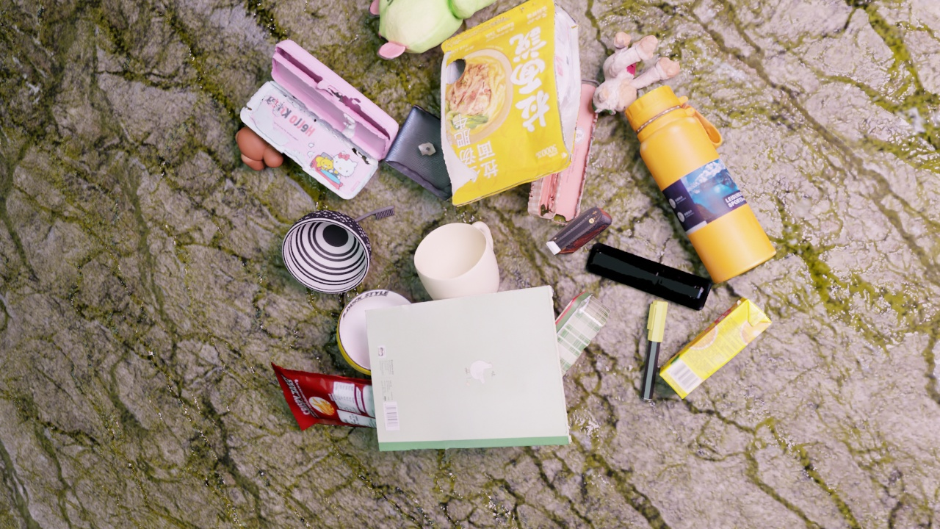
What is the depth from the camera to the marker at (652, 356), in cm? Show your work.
Edges: (659, 300), (645, 400)
Real span parallel to the image plane ~ 12.5 cm
Apparent span = sqrt((659 - 645)**2 + (400 - 300)**2) = 101 px
Focal length ~ 670 px
Depth = focal length * real span / apparent span = 670 * 12.5 / 101 = 82.9 cm
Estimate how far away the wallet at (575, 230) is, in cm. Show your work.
Edges: (551, 251), (606, 212)
Real span parallel to the image plane ~ 8.1 cm
Apparent span = sqrt((606 - 551)**2 + (251 - 212)**2) = 67 px
Depth = focal length * real span / apparent span = 670 * 8.1 / 67 = 81.0 cm
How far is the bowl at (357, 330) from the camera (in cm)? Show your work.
Edges: (392, 291), (350, 366)
Real span parallel to the image plane ~ 11.7 cm
Apparent span = sqrt((392 - 350)**2 + (366 - 291)**2) = 86 px
Depth = focal length * real span / apparent span = 670 * 11.7 / 86 = 91.2 cm
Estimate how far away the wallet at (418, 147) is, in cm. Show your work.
Edges: (387, 153), (451, 195)
Real span parallel to the image plane ~ 10.2 cm
Apparent span = sqrt((451 - 387)**2 + (195 - 153)**2) = 77 px
Depth = focal length * real span / apparent span = 670 * 10.2 / 77 = 88.8 cm
